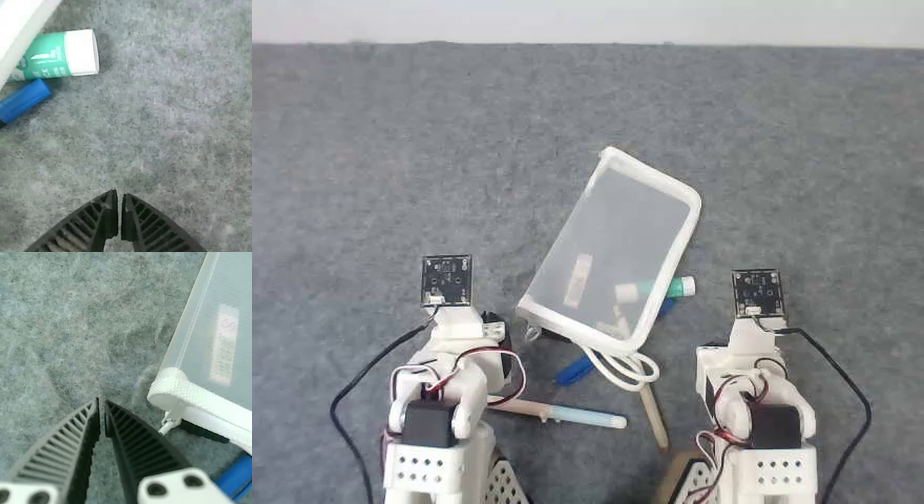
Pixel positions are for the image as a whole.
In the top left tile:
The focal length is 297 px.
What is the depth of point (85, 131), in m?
0.159
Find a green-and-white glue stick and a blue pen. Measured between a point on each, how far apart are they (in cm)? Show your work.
Green-and-white glue stick: at (56, 54), depth ≈ 15.3 cm
Blue pen: at (16, 104), depth ≈ 15.4 cm
Gap in the image plane ≈ 3.3 cm
Depth gap = 15.4 - 15.3 = 0.1 cm
Distance = √(gap in the image plane² + depth gap²) = √(3.3² + 0.1²) = 3.3 cm
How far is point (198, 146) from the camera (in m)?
0.155
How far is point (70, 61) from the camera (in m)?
0.154
